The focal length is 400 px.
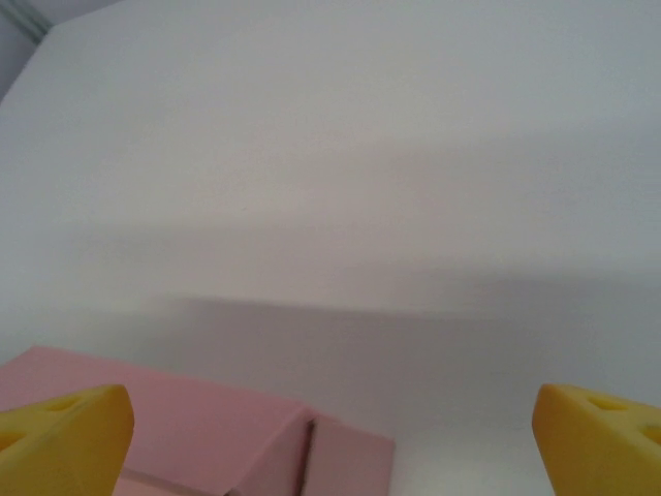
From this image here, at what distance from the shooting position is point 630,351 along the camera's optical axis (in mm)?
185

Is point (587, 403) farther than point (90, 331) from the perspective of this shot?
No

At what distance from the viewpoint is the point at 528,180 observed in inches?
9.50

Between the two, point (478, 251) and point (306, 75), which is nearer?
point (478, 251)

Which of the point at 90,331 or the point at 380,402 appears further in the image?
the point at 90,331

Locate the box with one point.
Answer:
(196, 429)

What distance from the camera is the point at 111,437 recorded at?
0.281 feet

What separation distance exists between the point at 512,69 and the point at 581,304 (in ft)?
0.575

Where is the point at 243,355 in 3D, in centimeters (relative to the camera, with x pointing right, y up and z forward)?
(-5.7, -6.9, 25.8)

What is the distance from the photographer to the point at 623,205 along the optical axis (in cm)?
21.5

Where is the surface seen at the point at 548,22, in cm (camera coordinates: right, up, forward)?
(15.8, 16.4, 29.1)

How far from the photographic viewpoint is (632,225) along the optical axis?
0.209 metres

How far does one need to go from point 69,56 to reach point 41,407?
27.33 inches

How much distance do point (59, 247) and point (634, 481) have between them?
0.450 m

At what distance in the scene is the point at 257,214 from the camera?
1.016 feet

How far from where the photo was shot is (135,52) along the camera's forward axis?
0.519 meters

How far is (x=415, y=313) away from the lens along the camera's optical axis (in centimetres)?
23.0

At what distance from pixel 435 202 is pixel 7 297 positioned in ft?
1.317
